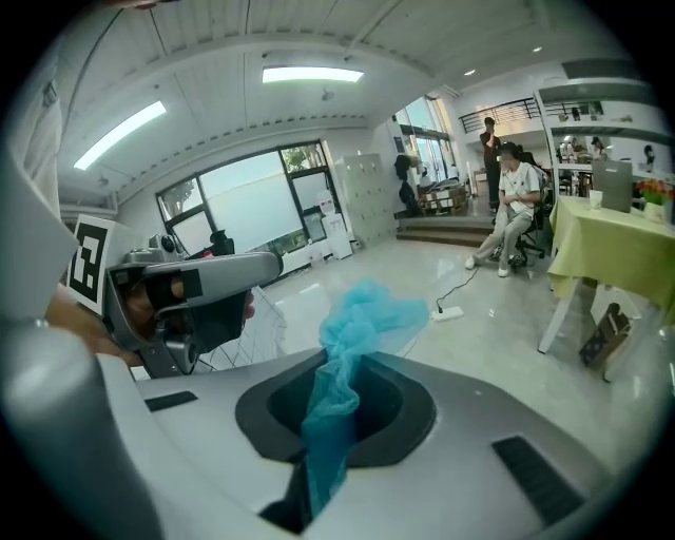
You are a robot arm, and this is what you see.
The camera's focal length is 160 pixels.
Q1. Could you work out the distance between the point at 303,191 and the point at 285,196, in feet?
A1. 1.3

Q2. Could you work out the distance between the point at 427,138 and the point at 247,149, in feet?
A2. 18.4

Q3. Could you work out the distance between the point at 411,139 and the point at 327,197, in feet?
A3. 12.6

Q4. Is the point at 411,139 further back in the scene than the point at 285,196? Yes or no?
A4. yes

